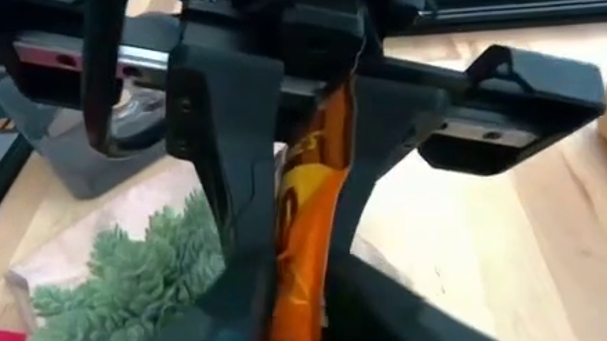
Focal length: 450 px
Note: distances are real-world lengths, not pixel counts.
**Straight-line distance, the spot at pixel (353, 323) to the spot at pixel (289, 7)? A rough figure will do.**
9 cm

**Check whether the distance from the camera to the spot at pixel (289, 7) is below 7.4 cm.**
no

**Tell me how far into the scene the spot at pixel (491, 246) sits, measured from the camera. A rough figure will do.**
35 cm

